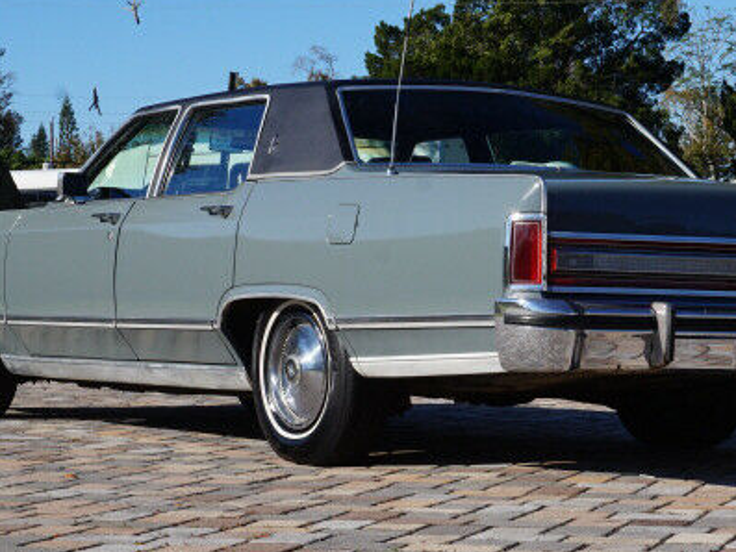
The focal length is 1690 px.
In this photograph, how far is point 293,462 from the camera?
7.58 meters

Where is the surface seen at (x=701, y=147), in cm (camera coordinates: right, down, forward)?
(1304, -503, 6565)

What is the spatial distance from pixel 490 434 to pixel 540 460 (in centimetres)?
141

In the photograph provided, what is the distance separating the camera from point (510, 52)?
213ft

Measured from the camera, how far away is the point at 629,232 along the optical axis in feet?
21.1

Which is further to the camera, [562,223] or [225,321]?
[225,321]

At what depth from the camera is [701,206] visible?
21.7ft

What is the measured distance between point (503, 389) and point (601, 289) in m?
0.79

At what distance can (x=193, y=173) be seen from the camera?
27.2ft

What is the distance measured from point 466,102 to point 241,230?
1192 millimetres

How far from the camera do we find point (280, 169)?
7.59m

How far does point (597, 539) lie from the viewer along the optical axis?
5466 mm

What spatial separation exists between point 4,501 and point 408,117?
2451mm

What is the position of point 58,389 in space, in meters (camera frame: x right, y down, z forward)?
(-2.33, 0.86, 12.90)

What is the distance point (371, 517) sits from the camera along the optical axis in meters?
5.99

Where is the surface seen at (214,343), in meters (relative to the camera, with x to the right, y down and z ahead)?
(-0.71, 0.31, 7.84)

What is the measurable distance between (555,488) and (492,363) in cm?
70

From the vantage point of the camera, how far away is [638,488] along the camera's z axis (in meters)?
6.80

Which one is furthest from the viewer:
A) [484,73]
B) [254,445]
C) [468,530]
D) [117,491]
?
[484,73]

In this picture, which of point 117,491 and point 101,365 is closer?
point 117,491

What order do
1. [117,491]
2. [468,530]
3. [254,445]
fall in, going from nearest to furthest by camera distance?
1. [468,530]
2. [117,491]
3. [254,445]

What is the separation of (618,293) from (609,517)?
91cm

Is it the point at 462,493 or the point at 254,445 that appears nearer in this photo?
the point at 462,493
